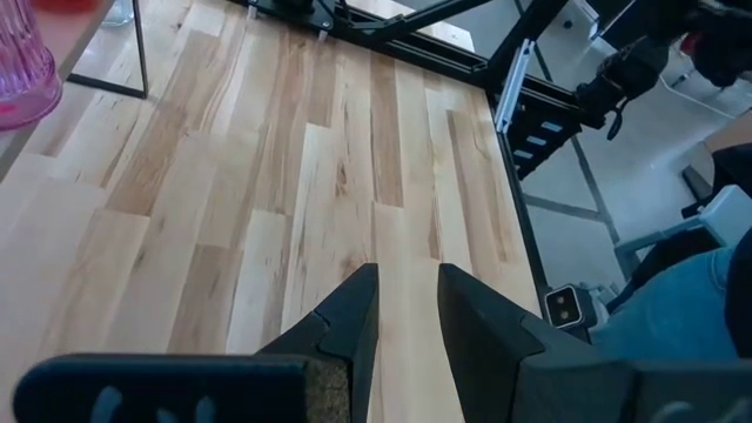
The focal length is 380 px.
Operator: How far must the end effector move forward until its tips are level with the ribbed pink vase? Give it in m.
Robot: 0.114 m
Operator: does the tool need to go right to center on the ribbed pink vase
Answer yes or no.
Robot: No
